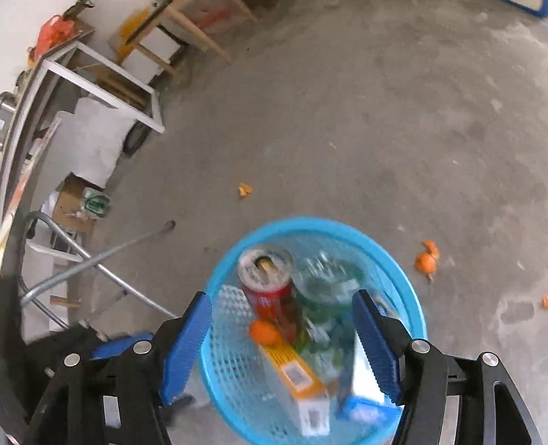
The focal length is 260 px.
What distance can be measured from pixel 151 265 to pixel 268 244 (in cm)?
64.5

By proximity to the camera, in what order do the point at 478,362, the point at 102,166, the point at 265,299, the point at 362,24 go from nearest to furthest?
the point at 478,362, the point at 265,299, the point at 362,24, the point at 102,166

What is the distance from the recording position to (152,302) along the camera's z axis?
0.478m

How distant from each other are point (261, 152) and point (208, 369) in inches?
19.82

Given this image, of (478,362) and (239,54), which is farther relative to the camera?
(239,54)

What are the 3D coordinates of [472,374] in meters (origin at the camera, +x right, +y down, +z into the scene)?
(0.068, 0.052, 0.056)

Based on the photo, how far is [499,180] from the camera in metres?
0.294

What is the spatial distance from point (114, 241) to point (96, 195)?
0.395 m

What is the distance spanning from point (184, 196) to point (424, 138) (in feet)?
2.157

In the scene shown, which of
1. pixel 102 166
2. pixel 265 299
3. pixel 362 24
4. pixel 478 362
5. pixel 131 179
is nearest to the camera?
pixel 478 362

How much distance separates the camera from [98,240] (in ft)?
3.903

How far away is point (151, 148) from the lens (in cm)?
106.4

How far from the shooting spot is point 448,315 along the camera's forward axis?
0.961ft

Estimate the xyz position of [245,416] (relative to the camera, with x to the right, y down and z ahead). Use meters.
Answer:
(-0.032, 0.206, 0.215)

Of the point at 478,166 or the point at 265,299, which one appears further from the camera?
the point at 478,166

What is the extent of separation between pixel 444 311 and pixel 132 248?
0.977 meters

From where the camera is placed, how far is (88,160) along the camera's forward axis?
1260 mm

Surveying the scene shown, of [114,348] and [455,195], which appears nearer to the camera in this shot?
[114,348]

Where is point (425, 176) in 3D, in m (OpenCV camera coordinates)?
(0.257, -0.082, 0.377)

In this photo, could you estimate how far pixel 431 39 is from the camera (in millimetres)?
431

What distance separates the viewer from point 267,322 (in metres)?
0.251

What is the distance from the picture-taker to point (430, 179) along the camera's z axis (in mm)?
370
